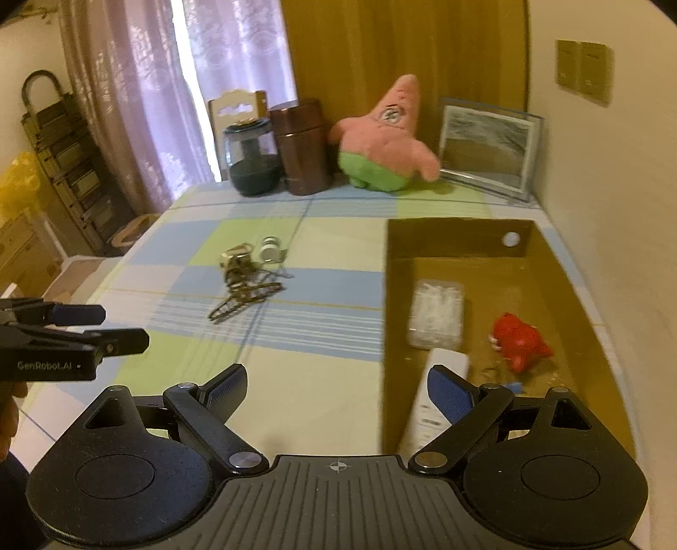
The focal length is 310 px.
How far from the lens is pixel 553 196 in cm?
46.1

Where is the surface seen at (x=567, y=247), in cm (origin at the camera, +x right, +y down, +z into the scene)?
(38.1, -7.4, 42.1)

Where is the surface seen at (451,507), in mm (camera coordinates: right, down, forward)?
(20, 37, 43)

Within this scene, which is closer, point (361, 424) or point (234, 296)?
point (361, 424)

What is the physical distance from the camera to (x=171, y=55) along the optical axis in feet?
3.724

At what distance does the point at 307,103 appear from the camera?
0.533 meters

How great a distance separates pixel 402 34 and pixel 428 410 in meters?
0.646

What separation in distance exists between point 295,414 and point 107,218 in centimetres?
234.4

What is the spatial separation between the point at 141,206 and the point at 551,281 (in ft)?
7.780

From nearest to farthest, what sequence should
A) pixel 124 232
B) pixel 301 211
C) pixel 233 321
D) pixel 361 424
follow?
pixel 361 424 < pixel 233 321 < pixel 301 211 < pixel 124 232

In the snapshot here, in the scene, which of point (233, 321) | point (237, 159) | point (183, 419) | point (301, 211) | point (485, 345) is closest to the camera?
point (183, 419)

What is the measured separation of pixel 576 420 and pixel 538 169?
628mm

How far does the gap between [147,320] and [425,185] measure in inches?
22.15

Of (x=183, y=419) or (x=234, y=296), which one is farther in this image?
(x=234, y=296)

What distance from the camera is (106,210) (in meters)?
1.818

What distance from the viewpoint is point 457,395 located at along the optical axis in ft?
0.327

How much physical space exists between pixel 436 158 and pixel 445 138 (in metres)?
0.077

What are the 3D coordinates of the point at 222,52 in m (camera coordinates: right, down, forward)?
(-0.572, -1.193, 1.167)

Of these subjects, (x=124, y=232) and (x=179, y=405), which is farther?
(x=124, y=232)

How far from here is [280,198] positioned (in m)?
0.648

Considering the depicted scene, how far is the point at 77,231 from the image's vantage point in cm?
153.1

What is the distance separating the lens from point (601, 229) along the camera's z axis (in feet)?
1.025

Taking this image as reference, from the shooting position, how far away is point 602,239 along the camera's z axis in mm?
312
